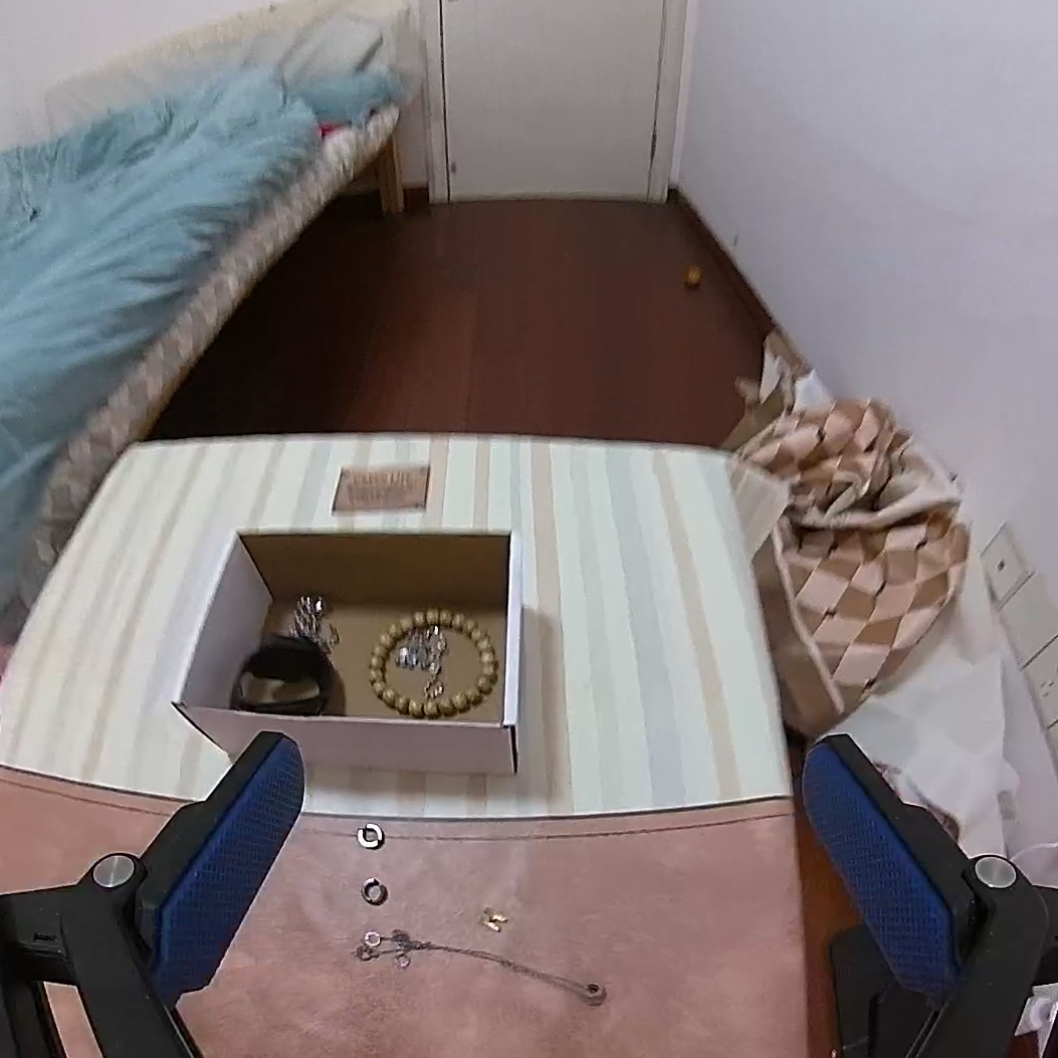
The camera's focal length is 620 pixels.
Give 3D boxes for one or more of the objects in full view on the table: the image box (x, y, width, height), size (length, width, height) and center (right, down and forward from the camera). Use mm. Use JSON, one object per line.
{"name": "white cardboard box", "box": [174, 531, 348, 244], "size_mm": [184, 131, 69], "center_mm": [-97, 69, 336]}

